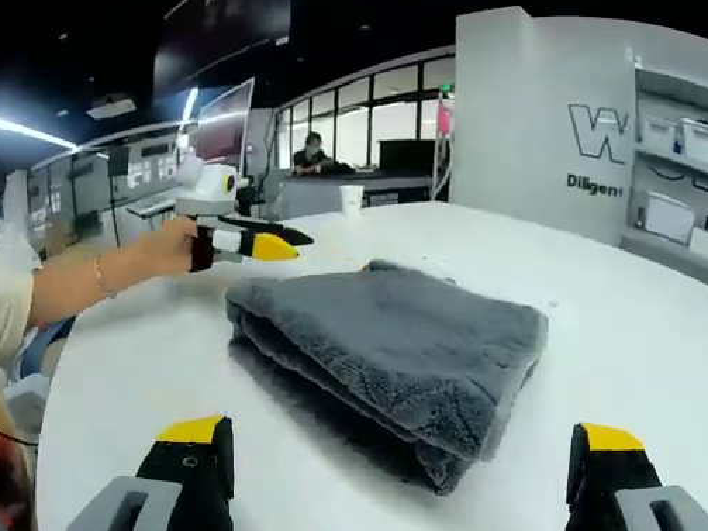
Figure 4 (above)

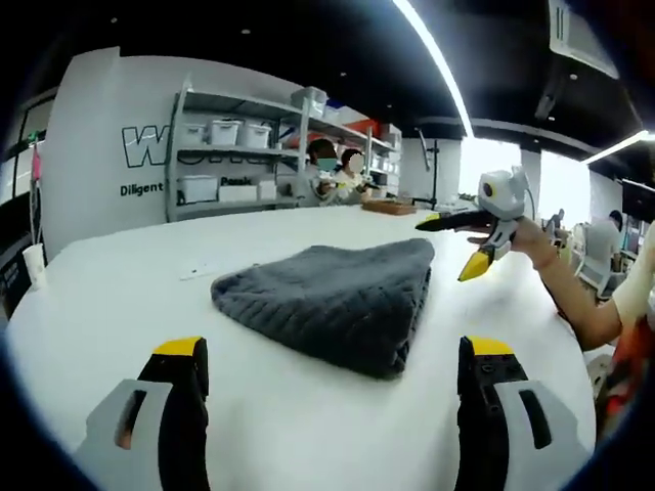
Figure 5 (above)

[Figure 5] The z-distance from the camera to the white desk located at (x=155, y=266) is 31.7 cm.
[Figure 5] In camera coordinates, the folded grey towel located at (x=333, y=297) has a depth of 18.6 cm.
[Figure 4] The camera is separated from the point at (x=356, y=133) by 467.3 cm.
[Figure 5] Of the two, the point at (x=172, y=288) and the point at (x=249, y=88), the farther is the point at (x=249, y=88).
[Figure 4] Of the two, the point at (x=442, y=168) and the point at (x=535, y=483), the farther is the point at (x=442, y=168).
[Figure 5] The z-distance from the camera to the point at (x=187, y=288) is 26.5 cm.
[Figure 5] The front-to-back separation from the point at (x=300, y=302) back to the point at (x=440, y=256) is 30.3 cm.
